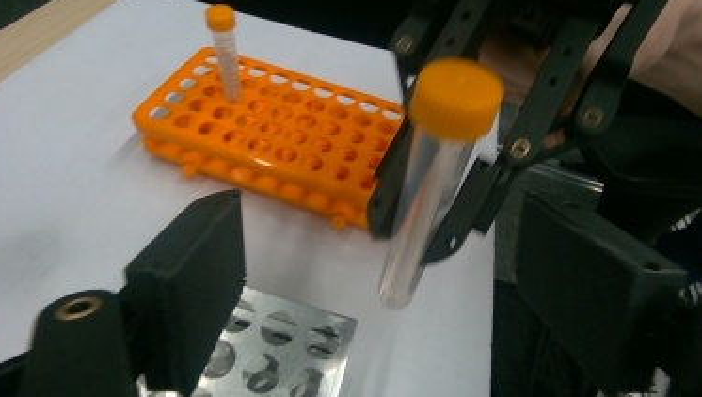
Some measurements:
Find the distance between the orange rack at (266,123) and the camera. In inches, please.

13.5

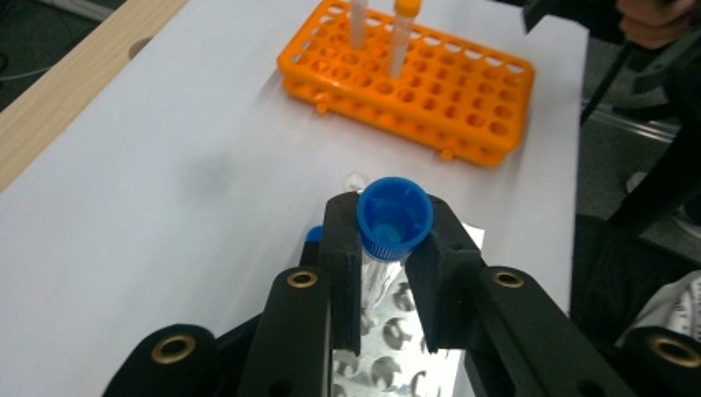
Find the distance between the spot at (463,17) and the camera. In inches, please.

18.4

